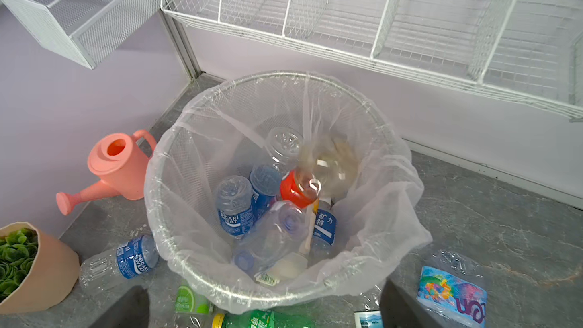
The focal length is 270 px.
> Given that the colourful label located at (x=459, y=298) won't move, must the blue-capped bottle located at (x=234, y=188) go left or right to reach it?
right
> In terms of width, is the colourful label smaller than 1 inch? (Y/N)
N
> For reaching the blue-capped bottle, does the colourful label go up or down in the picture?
up
